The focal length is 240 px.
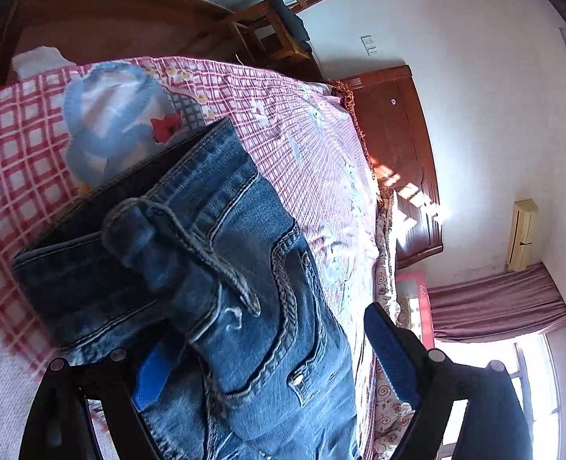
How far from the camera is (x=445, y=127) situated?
4.960 feet

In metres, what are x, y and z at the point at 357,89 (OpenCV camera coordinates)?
(0.534, -1.012, 1.478)

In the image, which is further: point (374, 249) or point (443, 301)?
point (443, 301)

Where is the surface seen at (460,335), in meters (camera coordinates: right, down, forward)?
(1.652, 0.942, 1.638)

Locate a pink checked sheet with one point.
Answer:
[8,142]

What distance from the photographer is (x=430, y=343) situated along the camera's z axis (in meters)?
1.399

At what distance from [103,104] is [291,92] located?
37.6 cm

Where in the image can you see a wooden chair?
[276,28]

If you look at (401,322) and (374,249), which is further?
(401,322)

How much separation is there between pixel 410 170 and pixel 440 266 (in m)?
1.151

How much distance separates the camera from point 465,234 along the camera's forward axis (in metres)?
1.920

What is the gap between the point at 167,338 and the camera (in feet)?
0.272

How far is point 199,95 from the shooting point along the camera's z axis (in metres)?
0.155

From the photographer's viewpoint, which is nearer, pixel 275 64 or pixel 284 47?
pixel 284 47

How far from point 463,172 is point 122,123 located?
7.564 ft

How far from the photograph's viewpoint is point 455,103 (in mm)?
1376

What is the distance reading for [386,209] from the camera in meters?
1.470

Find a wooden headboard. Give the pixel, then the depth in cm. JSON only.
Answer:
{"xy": [398, 142], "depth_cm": 163.6}

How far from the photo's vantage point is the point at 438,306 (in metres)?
2.145

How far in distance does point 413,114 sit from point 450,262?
1.564 metres
